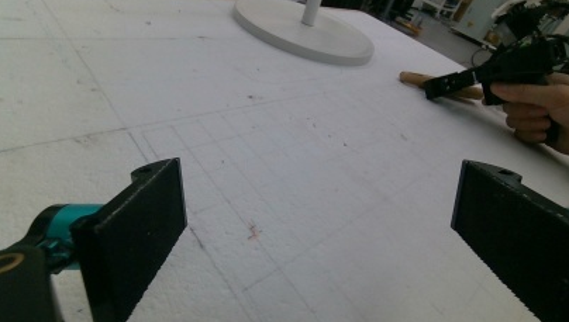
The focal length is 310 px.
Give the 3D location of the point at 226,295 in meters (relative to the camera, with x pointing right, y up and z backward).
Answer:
(-0.025, -0.059, -0.134)

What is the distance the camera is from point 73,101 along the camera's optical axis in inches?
7.95

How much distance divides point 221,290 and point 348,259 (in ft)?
0.23

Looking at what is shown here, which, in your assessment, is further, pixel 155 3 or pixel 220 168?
pixel 155 3

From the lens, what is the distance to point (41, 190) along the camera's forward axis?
0.484ft

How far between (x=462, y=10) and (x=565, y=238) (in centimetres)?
443.0

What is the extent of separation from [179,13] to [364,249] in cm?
36.6

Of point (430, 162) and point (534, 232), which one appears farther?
point (430, 162)

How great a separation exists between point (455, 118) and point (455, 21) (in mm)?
4081

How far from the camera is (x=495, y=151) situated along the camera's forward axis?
0.34m

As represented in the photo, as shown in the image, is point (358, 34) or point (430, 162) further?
point (358, 34)

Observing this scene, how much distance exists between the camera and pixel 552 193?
0.987 ft

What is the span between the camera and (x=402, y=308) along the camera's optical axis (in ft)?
0.51

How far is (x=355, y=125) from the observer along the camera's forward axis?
292mm

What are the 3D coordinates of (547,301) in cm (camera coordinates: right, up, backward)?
(5.6, -3.0, -6.5)

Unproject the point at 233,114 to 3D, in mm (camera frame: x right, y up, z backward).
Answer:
(-41, 37, -245)

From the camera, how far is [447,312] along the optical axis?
0.523 feet

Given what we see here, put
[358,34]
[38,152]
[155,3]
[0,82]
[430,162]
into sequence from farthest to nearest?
[358,34]
[155,3]
[430,162]
[0,82]
[38,152]

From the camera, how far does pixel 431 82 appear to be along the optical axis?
0.39 meters

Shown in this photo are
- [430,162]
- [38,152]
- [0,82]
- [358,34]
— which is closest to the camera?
[38,152]

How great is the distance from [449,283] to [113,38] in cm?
33.4

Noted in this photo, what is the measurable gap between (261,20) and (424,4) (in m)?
4.21

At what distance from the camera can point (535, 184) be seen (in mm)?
305
